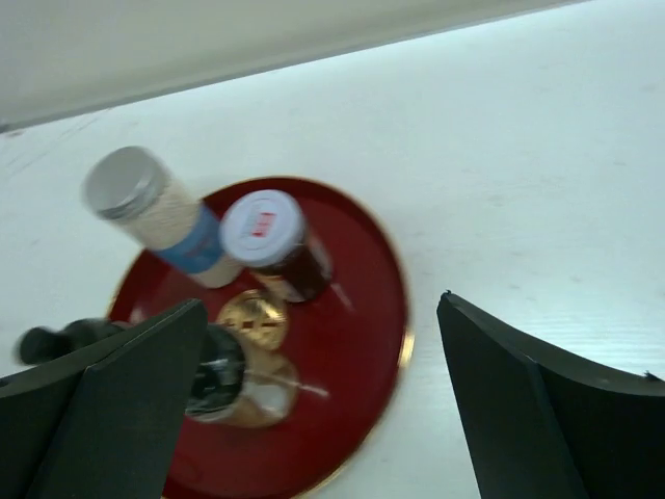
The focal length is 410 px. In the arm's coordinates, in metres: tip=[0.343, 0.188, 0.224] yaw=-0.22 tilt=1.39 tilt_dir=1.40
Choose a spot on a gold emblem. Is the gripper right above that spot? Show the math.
Gold emblem: at (255, 312)
Spot straight below the gripper: (405, 399)
Offset right in the picture ≈ -0.131 m
Offset up in the picture ≈ 0.086 m
Picture right, in the arm's axes = (cos(yaw), sin(yaw)) = (cos(-0.22), sin(-0.22)) = (0.976, -0.218)
Picture up, in the arm's axes = (-sin(yaw), cos(yaw)) = (0.218, 0.976)
Move = offset right × picture right + offset up × picture up = -0.131 × (0.976, -0.218) + 0.086 × (0.218, 0.976) = (-0.109, 0.112) m
New position = tip + move = (0.343, 0.188) + (-0.109, 0.112) = (0.234, 0.300) m
Distance to move = √((-0.109)² + 0.112²) = 0.156 m
Lined up (within 0.02 m)? 0.156 ≥ 0.02, so no
